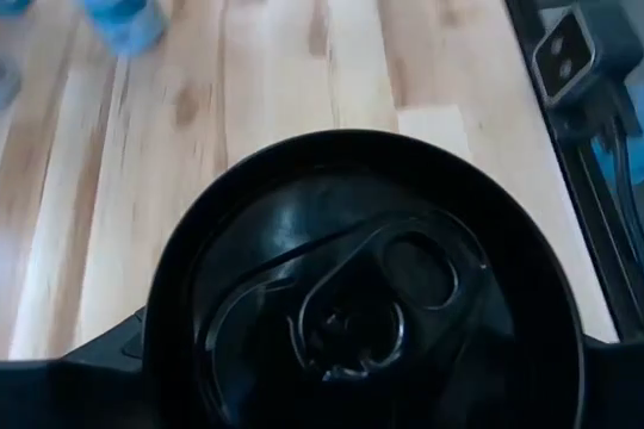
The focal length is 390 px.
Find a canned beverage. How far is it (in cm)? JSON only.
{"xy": [128, 19], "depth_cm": 29.8}
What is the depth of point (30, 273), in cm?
27.0
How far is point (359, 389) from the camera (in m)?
0.070
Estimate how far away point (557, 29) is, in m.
0.245
